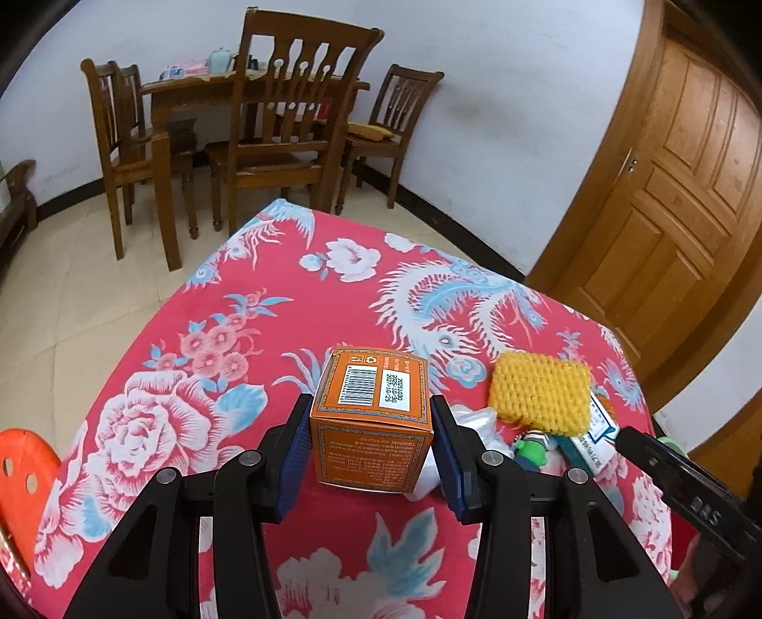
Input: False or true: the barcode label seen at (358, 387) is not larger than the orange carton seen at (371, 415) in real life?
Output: true
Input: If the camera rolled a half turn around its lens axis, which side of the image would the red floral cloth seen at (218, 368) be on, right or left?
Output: right
